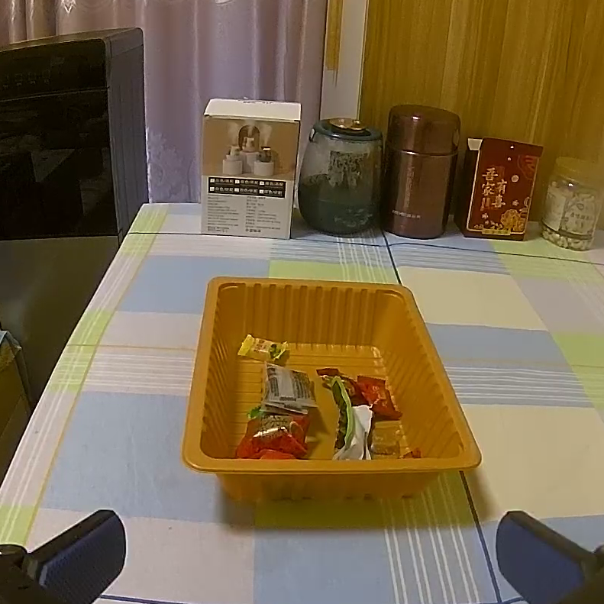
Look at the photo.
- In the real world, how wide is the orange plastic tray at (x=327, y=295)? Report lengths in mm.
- about 215mm
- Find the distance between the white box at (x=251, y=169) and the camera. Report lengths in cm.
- about 75.6cm
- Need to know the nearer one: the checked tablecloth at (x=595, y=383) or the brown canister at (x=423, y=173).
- the checked tablecloth
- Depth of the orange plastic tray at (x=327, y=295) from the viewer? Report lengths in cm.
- about 59.6cm
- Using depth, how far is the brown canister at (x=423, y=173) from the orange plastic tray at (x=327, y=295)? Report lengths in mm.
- about 338mm
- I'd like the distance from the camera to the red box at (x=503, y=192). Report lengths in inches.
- about 32.5in
